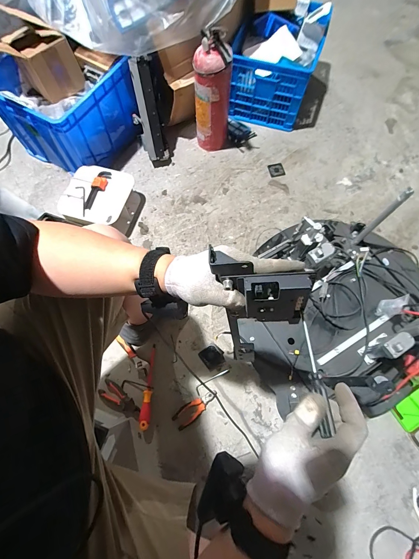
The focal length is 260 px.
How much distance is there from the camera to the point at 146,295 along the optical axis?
36.0 centimetres

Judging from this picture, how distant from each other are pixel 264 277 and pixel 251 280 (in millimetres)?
14

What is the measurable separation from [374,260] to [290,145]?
0.694m

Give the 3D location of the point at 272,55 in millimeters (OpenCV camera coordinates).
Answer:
(267, -952, 1140)

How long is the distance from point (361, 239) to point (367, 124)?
0.787 meters

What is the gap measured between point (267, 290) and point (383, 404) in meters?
0.719

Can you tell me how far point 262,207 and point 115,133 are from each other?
741mm

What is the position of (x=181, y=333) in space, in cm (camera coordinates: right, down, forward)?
(-9.8, 19.0, 91.8)

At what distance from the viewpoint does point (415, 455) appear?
783 mm

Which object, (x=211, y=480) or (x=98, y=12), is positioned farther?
(x=98, y=12)

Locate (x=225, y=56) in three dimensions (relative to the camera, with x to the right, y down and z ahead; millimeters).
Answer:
(49, -720, 864)

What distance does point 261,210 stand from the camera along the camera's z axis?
3.614 feet

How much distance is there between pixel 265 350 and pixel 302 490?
49.8cm

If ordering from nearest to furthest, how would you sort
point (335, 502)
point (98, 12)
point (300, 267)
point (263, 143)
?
point (300, 267) < point (335, 502) < point (98, 12) < point (263, 143)

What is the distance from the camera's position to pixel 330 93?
1.355m

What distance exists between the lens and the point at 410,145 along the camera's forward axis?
121.2cm

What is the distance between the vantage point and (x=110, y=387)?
850mm

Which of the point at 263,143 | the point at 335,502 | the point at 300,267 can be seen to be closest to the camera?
the point at 300,267

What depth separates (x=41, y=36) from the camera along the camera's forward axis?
0.873 meters

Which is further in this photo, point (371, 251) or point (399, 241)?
point (399, 241)

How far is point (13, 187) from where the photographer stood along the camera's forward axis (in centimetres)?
112.3

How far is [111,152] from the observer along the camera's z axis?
3.788ft
